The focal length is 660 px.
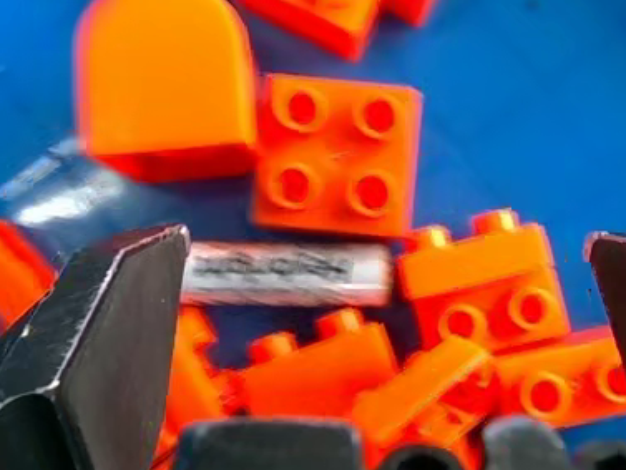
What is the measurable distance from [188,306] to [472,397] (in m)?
0.06

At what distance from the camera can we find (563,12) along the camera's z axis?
15.3 cm

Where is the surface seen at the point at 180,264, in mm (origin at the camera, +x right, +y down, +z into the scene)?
(-21, 5, 105)

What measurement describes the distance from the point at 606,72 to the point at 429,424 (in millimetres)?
93

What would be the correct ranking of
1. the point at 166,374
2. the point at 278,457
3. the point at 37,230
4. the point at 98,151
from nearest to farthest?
the point at 278,457 → the point at 166,374 → the point at 98,151 → the point at 37,230

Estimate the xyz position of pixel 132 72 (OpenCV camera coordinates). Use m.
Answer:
(-0.034, -0.030, 0.124)

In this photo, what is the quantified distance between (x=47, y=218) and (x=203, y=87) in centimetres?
5.3

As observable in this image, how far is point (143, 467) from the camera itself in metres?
0.08

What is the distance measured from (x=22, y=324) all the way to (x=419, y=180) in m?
0.10

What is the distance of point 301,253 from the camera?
138 millimetres

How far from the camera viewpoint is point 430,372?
0.12 meters

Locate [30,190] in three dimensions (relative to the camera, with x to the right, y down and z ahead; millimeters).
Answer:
(-64, -10, 151)

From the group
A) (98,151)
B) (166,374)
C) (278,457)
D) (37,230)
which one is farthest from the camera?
(37,230)

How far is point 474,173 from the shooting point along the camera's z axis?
14.8cm

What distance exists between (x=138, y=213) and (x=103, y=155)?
28 millimetres

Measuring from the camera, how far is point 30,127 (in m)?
0.15

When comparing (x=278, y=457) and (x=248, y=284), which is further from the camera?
(x=248, y=284)

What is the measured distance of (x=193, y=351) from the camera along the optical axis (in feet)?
0.44

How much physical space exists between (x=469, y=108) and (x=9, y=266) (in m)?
0.10

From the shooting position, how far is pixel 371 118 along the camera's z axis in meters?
0.14

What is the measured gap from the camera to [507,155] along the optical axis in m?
0.15

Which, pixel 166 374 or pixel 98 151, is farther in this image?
pixel 98 151

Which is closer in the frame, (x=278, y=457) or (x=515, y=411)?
(x=278, y=457)
